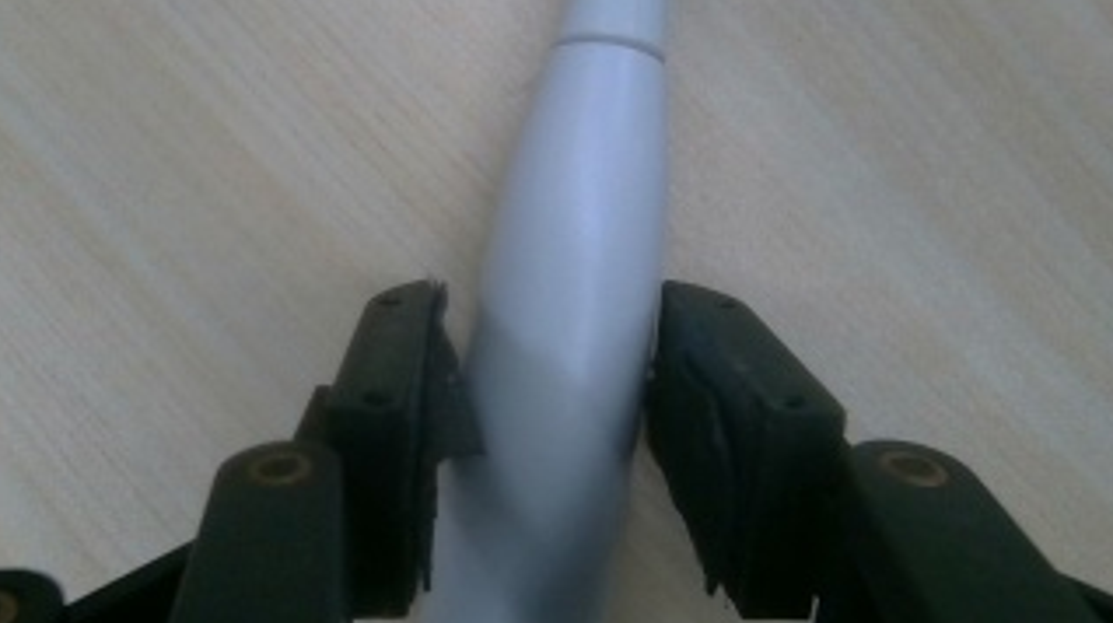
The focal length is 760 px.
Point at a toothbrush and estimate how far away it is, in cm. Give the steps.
Pixel: (558, 348)
Edge pixels: (485, 280), (651, 307)
Apparent span = sqrt((651 - 485)^2 + (307 - 280)^2) = 168 px
Actual span: about 1.9 cm
Depth = focal length * actual span / apparent span = 760 * 1.9 / 168 = 8.6 cm
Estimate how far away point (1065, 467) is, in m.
0.118
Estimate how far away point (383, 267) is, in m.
0.122
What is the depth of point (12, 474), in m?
0.124
